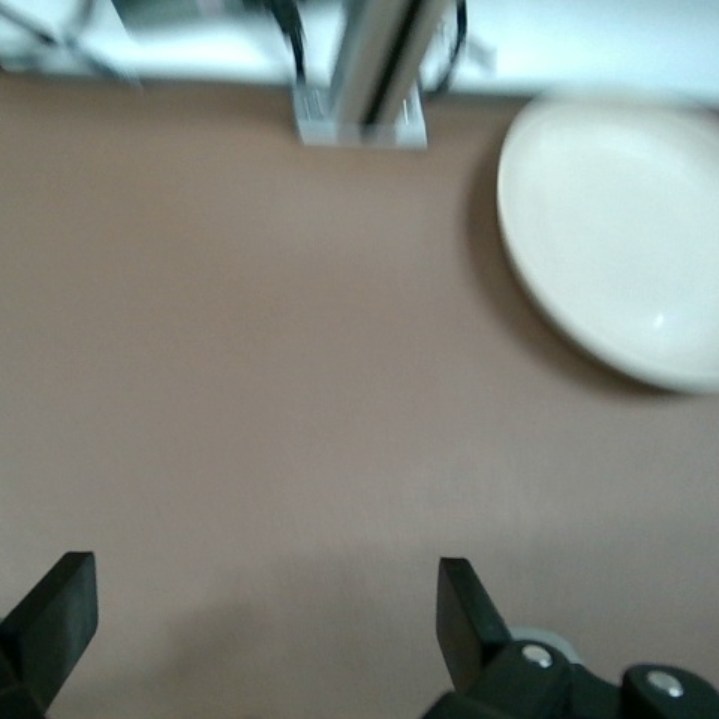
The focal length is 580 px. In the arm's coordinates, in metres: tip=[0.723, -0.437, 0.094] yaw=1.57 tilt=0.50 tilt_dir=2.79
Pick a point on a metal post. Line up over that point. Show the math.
Metal post: pixel (367, 68)
Going straight down, the gripper lands at: (242, 590)
Offset right in the image ~ 0.056 m
Offset up in the image ~ 0.257 m
Image right, in the arm's axes = (cos(yaw), sin(yaw)) = (cos(1.57), sin(1.57)) = (0.001, 1.000)
Image up, in the arm's axes = (-sin(yaw), cos(yaw)) = (-1.000, 0.001)
Move = offset right * image right + offset up * image up = 0.056 * (0.001, 1.000) + 0.257 * (-1.000, 0.001) = (-0.257, 0.056) m
Target = tip + move = (0.723, -0.437) + (-0.257, 0.056) = (0.466, -0.381) m
Length of the move = sqrt((-0.257)**2 + 0.056**2) = 0.263 m
Lined up before moving (within 0.02 m)? 0.263 >= 0.02, so no
